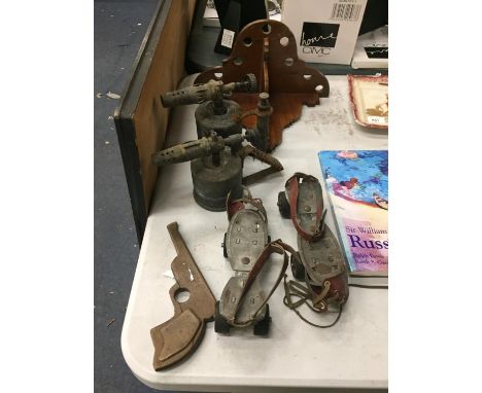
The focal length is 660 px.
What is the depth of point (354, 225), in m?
1.085
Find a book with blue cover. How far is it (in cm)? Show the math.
Position in the image: (359, 207)
Endpoints: (350, 150), (377, 282)
Apparent size = √((377 - 350)² + (282 - 150)²) = 135 px
True size ≈ 23.0 cm
Distance = focal length × true size / apparent size = 660 × 23.0 / 135 = 112.4 cm
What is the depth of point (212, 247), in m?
1.058
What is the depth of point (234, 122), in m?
1.158
